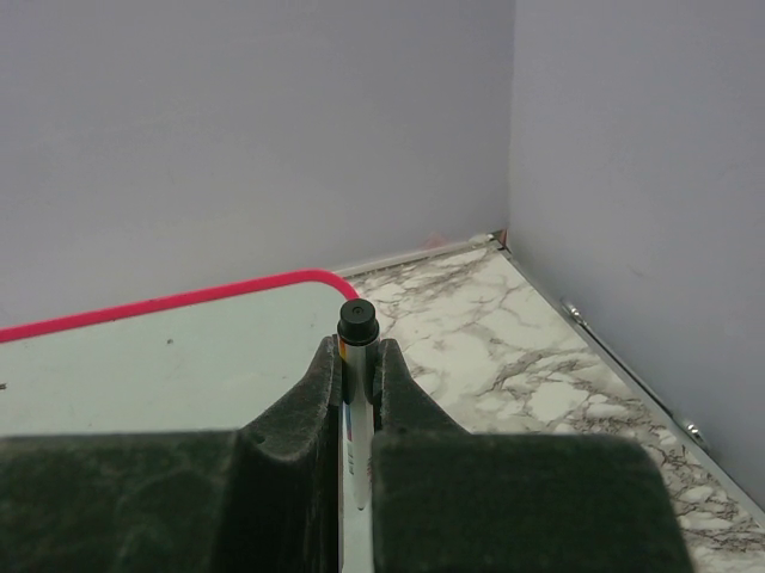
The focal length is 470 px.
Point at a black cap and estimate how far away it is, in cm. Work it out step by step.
Pixel: (356, 327)
Endpoints: (357, 299), (357, 345)
Size in the image = 345 − 299 = 46 px
Physical size ≈ 1.1 cm
Depth = focal length × physical size / size in the image = 470 × 1.1 / 46 = 11.2 cm
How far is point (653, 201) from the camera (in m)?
0.415
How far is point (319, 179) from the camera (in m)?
0.587
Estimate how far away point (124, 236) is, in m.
0.559
